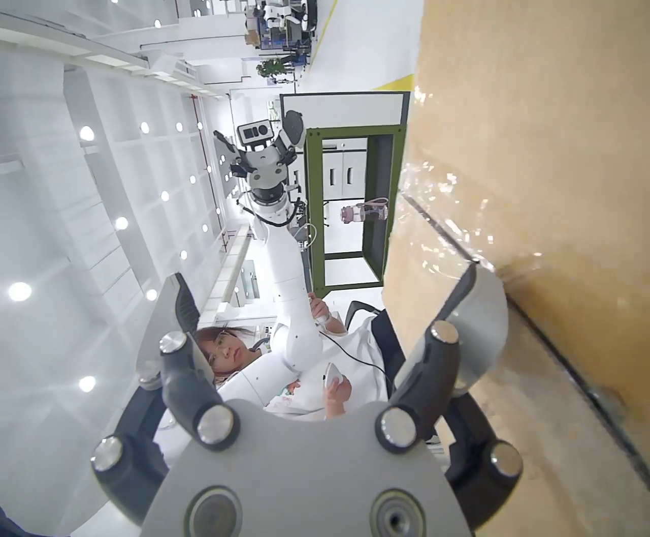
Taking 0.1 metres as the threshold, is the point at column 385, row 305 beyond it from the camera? Yes.
